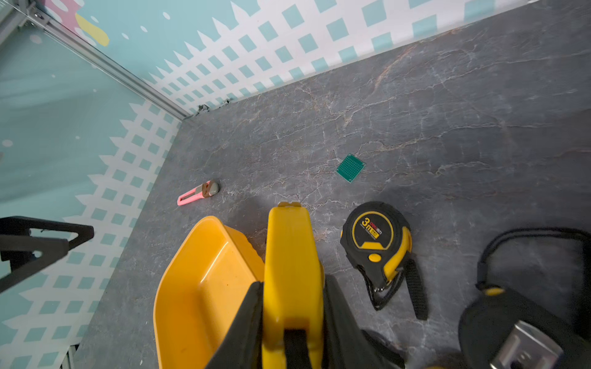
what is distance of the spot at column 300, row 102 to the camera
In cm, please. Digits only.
39.2

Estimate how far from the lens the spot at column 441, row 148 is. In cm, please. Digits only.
22.2

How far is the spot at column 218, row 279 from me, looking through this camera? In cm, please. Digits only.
34.3

